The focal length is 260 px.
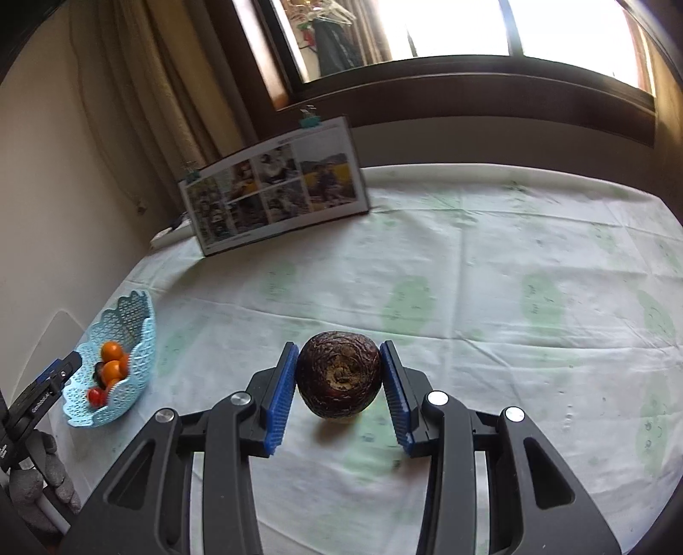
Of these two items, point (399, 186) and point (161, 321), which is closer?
point (161, 321)

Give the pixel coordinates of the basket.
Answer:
(141, 341)

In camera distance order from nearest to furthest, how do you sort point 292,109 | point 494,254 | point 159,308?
point 494,254 < point 159,308 < point 292,109

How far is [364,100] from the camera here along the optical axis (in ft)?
1.892

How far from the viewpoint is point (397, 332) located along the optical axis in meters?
0.207

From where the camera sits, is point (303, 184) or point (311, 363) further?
point (303, 184)

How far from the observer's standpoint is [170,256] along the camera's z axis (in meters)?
0.486

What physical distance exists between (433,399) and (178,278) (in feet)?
1.477

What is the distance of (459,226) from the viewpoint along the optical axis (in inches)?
10.99

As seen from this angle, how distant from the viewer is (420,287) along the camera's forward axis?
0.233m

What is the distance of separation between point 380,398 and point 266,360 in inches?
4.26

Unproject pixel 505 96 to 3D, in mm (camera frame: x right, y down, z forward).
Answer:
(399, -447, 418)

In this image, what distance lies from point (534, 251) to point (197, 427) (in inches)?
11.86

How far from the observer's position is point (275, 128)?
0.727m

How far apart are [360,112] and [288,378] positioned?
28.24 inches

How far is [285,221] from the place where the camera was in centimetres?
37.9

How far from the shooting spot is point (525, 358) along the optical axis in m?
0.151

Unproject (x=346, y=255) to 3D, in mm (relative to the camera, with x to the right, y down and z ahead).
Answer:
(8, -31, 301)
